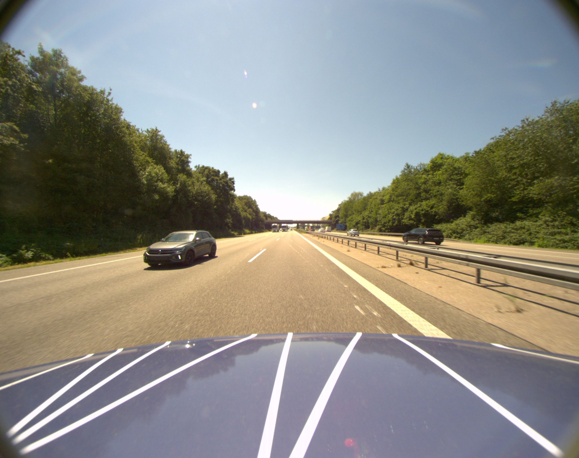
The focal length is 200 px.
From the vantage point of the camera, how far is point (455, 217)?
1452 inches

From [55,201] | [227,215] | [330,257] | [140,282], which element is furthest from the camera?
[227,215]

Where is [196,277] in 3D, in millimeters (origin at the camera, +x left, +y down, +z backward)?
(3327, 1638, -7181)

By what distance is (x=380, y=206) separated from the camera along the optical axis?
214 ft

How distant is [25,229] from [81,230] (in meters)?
3.47

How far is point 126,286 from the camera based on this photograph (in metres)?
6.32

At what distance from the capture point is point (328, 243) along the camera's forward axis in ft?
66.1

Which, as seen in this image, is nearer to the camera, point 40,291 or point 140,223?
point 40,291

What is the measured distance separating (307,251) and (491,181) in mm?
32047

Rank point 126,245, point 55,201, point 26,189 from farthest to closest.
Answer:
point 126,245 > point 55,201 > point 26,189

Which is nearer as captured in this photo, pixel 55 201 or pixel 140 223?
pixel 55 201

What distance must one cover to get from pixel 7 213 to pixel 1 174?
251cm

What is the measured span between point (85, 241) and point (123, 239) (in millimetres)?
4440

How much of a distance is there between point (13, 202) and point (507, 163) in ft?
171

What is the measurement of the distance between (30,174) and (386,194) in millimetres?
68842

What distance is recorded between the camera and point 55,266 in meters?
10.6

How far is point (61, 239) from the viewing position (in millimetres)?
14395

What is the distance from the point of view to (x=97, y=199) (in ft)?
57.5

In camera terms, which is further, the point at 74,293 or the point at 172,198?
the point at 172,198

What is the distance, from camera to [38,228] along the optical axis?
14939 millimetres

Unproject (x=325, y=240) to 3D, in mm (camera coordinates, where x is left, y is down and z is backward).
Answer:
(-4242, 1105, -24571)

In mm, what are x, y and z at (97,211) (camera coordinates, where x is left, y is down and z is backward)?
(20963, -2134, -22030)

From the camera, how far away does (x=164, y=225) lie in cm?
2894
